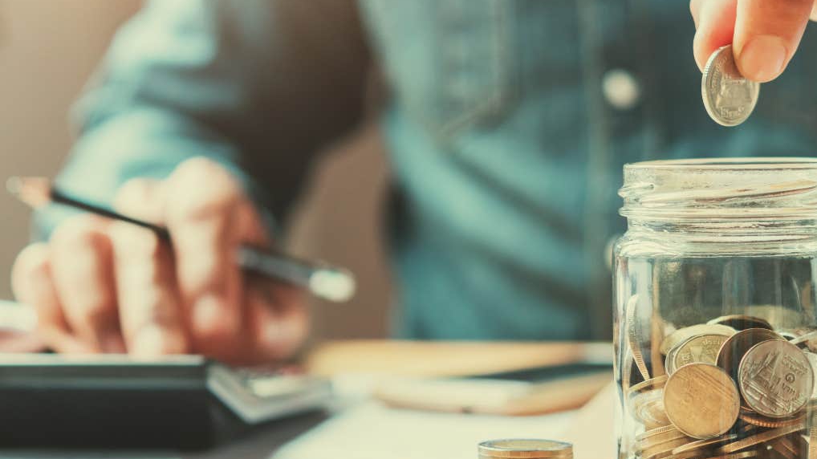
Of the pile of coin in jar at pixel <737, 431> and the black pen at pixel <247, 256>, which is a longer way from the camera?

The black pen.

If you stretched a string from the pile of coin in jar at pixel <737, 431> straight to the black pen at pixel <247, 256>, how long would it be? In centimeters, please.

36.3 centimeters.

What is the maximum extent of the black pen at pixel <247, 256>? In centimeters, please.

16.1 centimeters.

